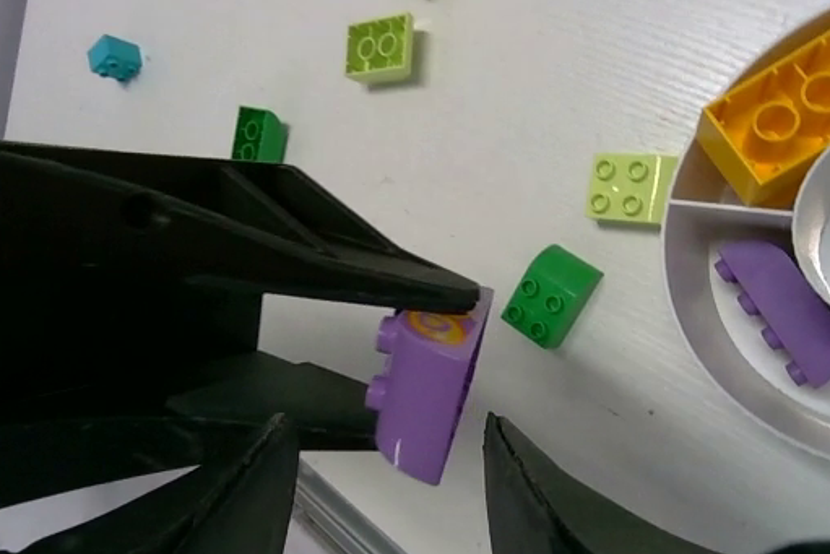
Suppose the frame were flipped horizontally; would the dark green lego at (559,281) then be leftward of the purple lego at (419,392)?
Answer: yes
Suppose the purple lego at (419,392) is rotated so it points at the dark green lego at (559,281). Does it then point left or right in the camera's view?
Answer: right
